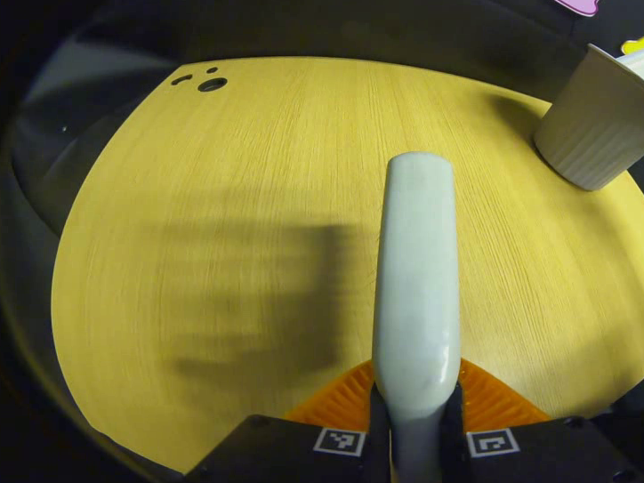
Query: is the spot at (x=208, y=410) closer than 8 cm to the camera
1. No
2. Yes
Result: 1
Query: More than 21 cm between the camera and the spot at (x=202, y=105)?
1. No
2. Yes
Result: 2
Query: Is the small broom at (x=416, y=261) at a shallower depth than the wooden tabletop at (x=218, y=200)?
1. No
2. Yes
Result: 2
